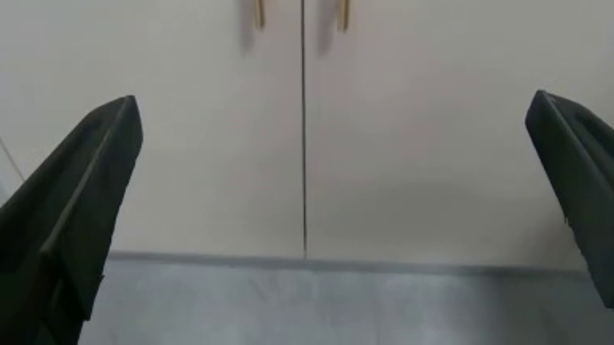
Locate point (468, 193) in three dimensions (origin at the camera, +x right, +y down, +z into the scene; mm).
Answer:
(207, 26, 671)

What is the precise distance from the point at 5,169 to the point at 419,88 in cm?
54.6

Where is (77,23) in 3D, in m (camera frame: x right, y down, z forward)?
(-0.231, -0.150, 0.505)

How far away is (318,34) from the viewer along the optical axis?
0.500m

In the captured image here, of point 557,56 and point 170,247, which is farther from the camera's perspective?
point 170,247

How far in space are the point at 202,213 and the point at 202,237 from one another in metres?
0.059

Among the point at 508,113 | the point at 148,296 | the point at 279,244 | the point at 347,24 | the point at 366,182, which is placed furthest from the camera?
the point at 148,296

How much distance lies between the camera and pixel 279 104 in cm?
57.1

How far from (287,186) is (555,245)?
394 mm

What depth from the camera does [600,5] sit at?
462 mm

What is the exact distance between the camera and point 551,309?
861mm

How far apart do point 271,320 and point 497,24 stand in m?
0.594

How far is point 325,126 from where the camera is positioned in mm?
595

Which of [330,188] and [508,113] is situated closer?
[508,113]

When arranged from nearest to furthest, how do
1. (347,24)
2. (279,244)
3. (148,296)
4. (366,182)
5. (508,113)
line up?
(347,24) < (508,113) < (366,182) < (279,244) < (148,296)

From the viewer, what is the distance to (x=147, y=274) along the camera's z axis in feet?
3.043

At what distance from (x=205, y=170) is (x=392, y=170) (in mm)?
236

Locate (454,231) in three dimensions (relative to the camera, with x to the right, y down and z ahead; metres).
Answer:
(0.206, 0.082, 0.735)

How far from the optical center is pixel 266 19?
1.608ft

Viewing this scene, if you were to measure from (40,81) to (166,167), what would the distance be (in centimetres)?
17.9

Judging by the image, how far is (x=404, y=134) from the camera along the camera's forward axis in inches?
23.54

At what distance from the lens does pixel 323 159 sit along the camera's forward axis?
0.638 metres

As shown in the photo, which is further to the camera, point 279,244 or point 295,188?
point 279,244
